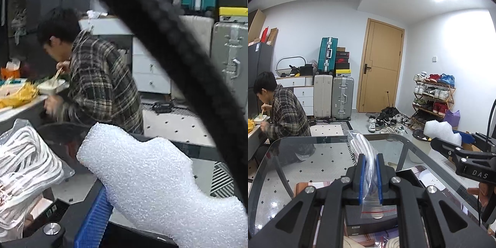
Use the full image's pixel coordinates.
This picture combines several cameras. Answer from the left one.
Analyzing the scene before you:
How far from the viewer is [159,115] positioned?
182.3cm

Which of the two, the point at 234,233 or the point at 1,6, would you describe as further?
the point at 1,6

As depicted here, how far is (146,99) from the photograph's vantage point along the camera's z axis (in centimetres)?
213.4

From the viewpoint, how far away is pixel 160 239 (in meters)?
0.230

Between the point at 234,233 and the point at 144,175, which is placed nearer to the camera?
the point at 234,233

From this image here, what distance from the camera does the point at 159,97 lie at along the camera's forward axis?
6.807 ft

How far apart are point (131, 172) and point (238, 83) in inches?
72.56

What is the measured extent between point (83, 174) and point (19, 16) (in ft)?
8.582

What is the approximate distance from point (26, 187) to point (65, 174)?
0.152 ft

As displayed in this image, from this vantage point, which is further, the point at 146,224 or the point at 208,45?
the point at 208,45

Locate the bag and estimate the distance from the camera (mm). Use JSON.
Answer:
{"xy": [19, 164], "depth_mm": 182}

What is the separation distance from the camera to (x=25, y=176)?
179mm

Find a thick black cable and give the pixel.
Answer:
(168, 16)

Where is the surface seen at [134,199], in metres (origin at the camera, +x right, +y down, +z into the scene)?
(0.004, 0.034, 0.104)

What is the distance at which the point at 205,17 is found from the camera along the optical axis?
1.651 meters

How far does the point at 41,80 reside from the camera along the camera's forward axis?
1.312 metres

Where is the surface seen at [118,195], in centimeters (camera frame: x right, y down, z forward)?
(-0.3, 3.3, 10.8)

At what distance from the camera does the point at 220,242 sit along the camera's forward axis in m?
0.085

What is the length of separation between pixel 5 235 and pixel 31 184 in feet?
0.157
